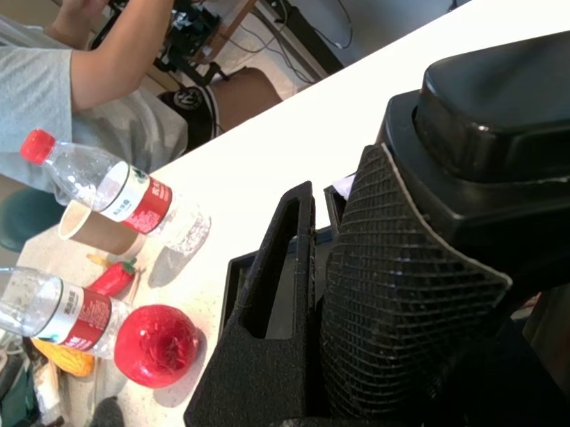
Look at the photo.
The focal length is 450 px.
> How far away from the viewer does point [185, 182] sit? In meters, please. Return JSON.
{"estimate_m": 0.672}
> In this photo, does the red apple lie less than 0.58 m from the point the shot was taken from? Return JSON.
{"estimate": true}
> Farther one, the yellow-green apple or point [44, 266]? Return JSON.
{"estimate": null}
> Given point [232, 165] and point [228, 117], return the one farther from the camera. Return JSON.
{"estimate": "point [228, 117]"}
